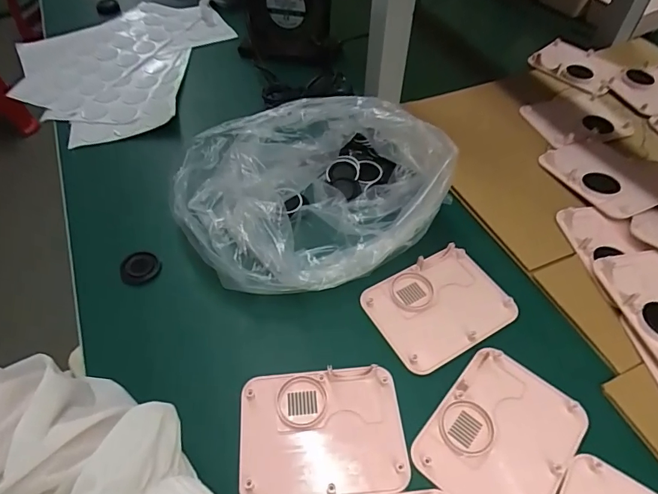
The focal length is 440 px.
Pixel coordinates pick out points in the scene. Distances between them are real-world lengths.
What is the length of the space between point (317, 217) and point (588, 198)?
311 mm

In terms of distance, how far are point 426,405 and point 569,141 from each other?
39.9 centimetres

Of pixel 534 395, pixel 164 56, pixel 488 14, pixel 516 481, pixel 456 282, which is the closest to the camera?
pixel 516 481

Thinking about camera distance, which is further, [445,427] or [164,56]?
[164,56]

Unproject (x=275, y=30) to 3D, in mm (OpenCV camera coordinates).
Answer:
(-91, -364, 748)

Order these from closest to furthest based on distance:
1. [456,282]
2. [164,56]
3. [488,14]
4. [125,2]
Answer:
[456,282], [164,56], [125,2], [488,14]

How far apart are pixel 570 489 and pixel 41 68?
0.866 metres

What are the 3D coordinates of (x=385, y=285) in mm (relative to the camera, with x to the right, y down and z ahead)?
(55, 37, 435)

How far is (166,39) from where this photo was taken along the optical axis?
767 millimetres

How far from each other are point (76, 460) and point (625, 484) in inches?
14.62

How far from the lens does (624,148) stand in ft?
1.890

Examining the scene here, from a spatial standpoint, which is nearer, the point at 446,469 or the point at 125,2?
the point at 446,469

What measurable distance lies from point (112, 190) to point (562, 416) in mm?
616

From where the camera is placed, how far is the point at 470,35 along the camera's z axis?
3.515 feet

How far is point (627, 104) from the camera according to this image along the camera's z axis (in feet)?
2.034

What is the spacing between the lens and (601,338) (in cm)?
40.1

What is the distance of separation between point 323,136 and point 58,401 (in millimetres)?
352

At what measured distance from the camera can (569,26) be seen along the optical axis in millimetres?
801

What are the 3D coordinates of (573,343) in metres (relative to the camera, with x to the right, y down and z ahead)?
(0.218, 0.086, 0.396)

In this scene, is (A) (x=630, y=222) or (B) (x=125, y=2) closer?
(A) (x=630, y=222)

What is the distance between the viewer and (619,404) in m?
0.364

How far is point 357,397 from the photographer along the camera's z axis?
0.367 meters

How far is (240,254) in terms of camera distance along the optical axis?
403mm
